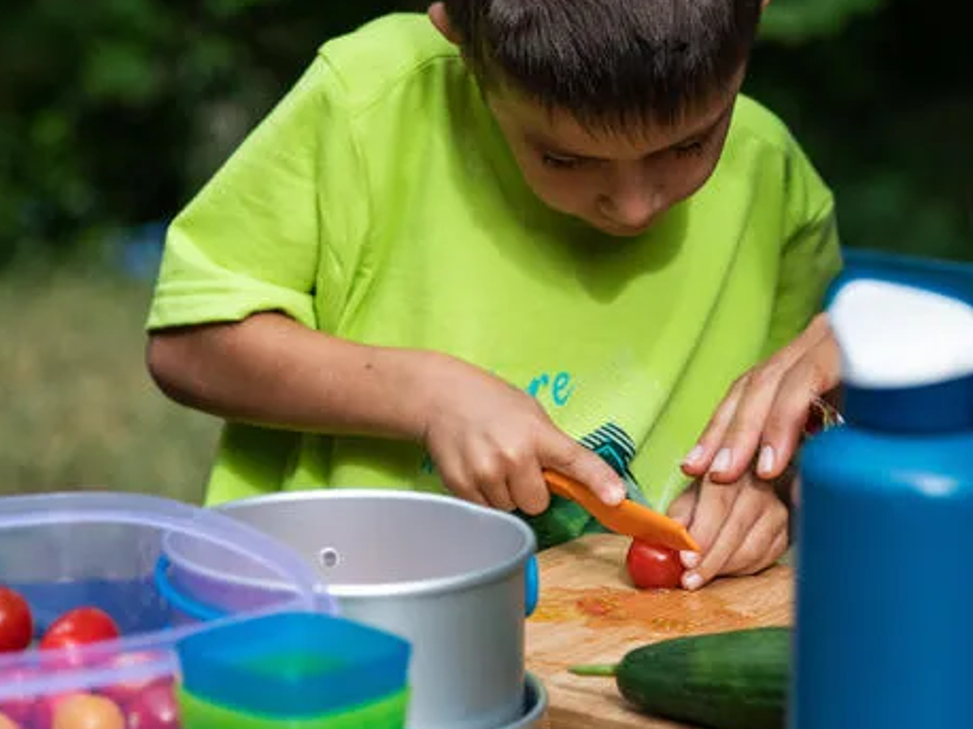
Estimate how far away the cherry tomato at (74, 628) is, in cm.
137.9
